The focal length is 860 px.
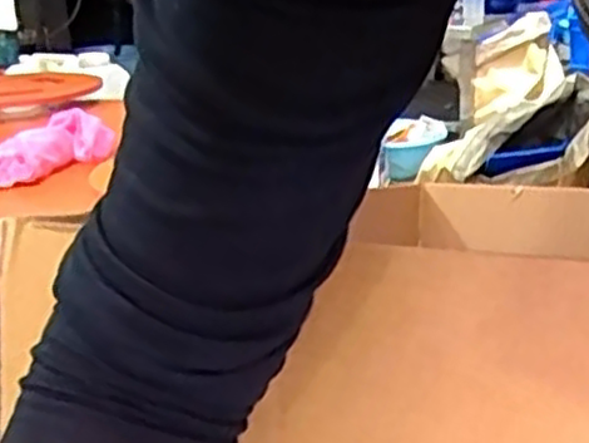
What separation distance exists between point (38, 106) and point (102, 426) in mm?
1100

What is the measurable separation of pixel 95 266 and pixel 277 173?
7.6cm

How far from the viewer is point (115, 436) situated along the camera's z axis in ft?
1.00

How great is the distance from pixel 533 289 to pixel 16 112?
1.13 metres

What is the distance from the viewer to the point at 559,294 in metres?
0.30

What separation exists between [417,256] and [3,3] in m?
1.22

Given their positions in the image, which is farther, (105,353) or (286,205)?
(105,353)

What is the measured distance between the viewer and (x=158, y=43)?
25.7cm

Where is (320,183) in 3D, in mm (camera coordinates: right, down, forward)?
(8, -12, 265)

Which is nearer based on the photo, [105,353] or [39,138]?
[105,353]

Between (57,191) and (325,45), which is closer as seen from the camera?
(325,45)

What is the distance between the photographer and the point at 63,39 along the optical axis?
103.03 inches

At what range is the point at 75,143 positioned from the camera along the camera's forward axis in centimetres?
102.1

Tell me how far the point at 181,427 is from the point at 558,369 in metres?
0.14

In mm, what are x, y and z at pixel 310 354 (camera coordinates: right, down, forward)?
(6, 54, 348)

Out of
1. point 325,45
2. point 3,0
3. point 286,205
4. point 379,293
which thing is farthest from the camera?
point 3,0

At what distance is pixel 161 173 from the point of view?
0.885ft

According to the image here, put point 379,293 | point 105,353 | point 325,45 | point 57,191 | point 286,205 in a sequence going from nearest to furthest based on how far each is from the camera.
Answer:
point 325,45
point 286,205
point 105,353
point 379,293
point 57,191

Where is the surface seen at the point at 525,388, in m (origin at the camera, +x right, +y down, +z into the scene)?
(0.083, 0.060, 0.306)

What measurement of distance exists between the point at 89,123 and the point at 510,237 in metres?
0.52

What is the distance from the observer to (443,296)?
322 millimetres

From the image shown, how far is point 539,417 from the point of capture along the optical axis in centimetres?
30.3

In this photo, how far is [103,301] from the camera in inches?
11.51
